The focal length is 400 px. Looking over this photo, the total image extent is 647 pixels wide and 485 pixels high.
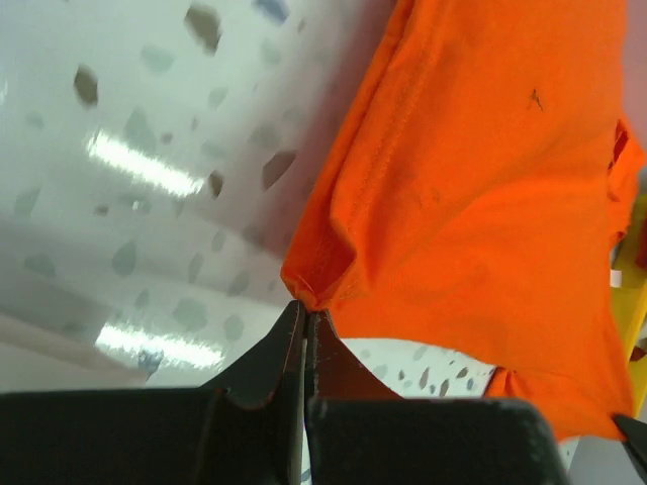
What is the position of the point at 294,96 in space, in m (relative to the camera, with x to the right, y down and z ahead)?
(-0.022, -0.091, 0.240)

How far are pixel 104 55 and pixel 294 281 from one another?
132mm

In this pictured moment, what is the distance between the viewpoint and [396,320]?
26.9 centimetres

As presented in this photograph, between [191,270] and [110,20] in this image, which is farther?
[191,270]

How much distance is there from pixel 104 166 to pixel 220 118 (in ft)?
0.209

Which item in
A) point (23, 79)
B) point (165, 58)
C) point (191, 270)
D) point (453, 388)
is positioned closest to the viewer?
point (23, 79)

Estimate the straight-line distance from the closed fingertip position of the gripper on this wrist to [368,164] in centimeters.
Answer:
9.1

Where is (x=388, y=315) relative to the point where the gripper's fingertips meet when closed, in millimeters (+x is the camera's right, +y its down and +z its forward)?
(47, 22, 115)

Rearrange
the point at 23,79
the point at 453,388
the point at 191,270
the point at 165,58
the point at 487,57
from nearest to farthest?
the point at 23,79 < the point at 165,58 < the point at 191,270 < the point at 487,57 < the point at 453,388

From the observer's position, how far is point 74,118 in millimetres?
170

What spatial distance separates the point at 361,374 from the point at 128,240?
6.11 inches

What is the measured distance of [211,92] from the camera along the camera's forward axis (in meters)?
0.207

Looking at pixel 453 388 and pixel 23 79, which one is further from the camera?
pixel 453 388

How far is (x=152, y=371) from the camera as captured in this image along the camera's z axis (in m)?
0.209

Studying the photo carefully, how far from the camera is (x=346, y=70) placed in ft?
0.859

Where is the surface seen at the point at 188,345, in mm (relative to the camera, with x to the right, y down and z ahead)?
(-79, 56, 220)

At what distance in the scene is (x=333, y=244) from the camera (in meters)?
0.188

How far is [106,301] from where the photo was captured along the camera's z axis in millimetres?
190

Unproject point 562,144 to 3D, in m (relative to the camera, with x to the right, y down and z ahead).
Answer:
(0.184, -0.080, 0.310)

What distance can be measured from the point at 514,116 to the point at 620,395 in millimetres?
423

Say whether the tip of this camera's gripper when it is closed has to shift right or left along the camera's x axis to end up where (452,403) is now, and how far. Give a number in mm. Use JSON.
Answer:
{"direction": "right", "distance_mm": 19}

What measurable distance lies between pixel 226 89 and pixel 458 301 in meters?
0.216

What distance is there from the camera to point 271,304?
0.825 feet

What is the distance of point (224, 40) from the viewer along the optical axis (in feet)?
0.681

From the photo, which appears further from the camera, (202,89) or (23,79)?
(202,89)

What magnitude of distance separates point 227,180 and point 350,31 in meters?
0.133

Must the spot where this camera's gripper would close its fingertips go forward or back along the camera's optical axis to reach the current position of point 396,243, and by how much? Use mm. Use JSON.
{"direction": "forward", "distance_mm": 71}
